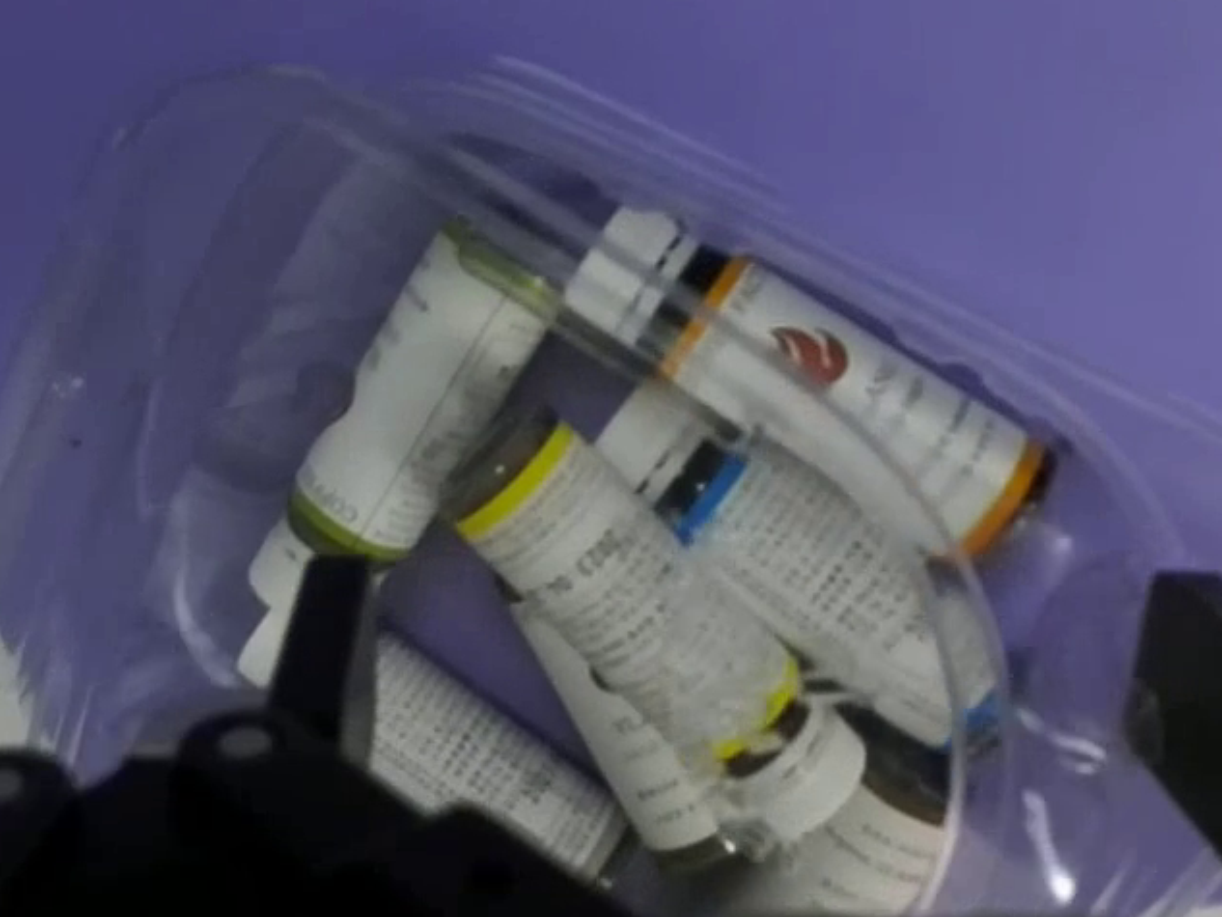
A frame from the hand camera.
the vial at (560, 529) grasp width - 2.3 cm
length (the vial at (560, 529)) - 8.2 cm
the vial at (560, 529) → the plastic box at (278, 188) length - 8.8 cm
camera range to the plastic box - 25.9 cm
